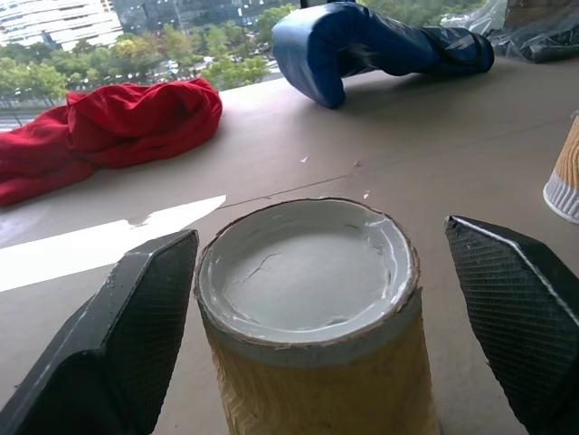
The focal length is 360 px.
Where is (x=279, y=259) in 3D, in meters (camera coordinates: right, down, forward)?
(-0.002, 0.010, 0.088)

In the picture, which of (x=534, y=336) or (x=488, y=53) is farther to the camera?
(x=488, y=53)

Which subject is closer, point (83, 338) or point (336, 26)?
point (83, 338)

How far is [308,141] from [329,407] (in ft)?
1.03

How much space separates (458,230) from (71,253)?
0.26 m

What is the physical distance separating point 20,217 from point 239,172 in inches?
7.96

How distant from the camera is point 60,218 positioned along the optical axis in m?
0.31

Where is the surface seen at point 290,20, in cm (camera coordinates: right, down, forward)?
(0.3, -23.5, 42.0)

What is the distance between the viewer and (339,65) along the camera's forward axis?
43.5cm

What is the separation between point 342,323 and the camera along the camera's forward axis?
68 mm

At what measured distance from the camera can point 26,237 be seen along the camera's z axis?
0.939 ft

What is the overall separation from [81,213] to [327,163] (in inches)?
8.52

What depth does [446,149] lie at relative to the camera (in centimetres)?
29.2

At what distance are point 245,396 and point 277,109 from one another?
17.21 inches

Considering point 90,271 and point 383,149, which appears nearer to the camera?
point 90,271

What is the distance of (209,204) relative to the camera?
28.1 cm

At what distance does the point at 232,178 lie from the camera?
1.035 feet

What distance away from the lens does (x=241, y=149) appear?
1.227ft

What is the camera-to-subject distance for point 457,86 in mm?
433

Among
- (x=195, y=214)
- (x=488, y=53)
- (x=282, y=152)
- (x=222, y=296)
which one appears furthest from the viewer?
(x=488, y=53)

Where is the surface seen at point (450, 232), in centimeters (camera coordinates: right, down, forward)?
(4.2, 0.3, 9.3)

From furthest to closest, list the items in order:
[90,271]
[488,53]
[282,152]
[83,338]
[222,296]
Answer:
[488,53] > [282,152] > [90,271] > [222,296] > [83,338]

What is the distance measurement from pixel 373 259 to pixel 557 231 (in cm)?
16.1
